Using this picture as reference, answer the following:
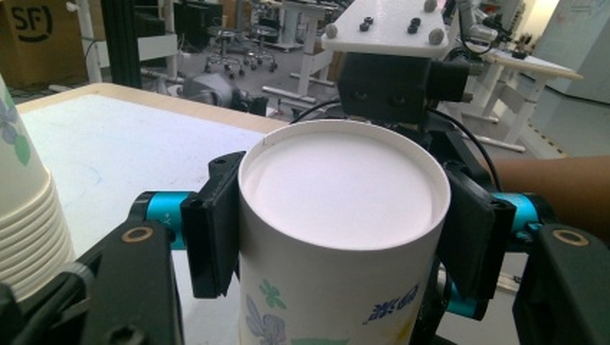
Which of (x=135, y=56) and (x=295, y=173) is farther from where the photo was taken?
(x=135, y=56)

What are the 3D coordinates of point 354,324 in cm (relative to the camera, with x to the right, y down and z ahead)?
(1.2, 3.8, 7.8)

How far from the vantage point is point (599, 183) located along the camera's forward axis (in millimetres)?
252

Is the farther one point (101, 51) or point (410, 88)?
point (101, 51)

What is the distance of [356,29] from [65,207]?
0.984ft

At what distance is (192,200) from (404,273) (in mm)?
54

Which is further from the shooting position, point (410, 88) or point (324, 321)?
point (410, 88)

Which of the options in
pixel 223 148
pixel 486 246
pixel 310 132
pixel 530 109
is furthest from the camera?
pixel 530 109

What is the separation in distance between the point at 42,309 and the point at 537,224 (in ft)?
0.358

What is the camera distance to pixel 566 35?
436.1 centimetres

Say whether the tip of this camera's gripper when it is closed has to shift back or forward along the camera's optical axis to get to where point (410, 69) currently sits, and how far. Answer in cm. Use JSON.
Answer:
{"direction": "forward", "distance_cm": 2.5}

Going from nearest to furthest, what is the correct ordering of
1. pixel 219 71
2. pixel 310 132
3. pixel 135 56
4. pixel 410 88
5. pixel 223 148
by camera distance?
1. pixel 310 132
2. pixel 410 88
3. pixel 223 148
4. pixel 135 56
5. pixel 219 71

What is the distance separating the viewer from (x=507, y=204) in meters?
0.074

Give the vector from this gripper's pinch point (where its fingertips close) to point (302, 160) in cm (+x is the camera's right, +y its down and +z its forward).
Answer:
(-1.0, -1.1, -1.8)

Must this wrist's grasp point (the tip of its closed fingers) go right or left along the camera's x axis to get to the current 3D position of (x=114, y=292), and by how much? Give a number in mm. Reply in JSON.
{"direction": "left", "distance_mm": 42}

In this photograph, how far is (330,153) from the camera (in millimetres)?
99

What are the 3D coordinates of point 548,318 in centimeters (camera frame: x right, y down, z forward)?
(4.9, 3.0, 6.3)

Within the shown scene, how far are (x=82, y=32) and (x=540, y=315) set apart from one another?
2.368 metres

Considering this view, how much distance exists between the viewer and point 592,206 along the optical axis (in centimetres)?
25.0

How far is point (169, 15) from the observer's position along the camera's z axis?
96.04 inches

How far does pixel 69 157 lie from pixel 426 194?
15.94 inches

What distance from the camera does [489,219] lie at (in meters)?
0.074

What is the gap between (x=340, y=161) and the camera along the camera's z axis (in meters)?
0.096

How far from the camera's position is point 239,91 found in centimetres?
201.7

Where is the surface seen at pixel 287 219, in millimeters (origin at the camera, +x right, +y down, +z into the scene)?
(-5, 12, 78)

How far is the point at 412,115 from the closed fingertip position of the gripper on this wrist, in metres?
0.066

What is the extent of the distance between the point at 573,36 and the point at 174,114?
5727 millimetres
